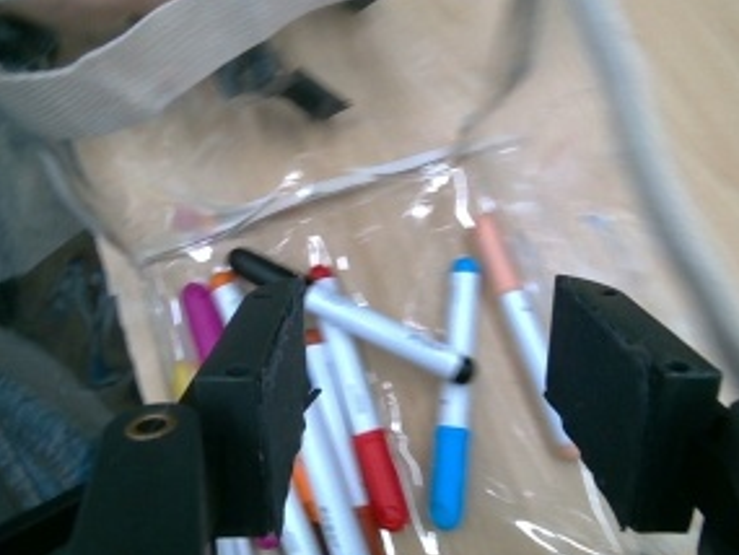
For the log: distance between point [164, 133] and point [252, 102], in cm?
Looks like 5.5 cm.
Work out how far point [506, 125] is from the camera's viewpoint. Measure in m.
That's 0.341 m.
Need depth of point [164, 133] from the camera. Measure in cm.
Somewhere near 33.3 cm.
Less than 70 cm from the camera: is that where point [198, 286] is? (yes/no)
yes
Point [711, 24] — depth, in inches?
It's 14.4 in away.
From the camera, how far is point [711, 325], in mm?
About 303 mm.
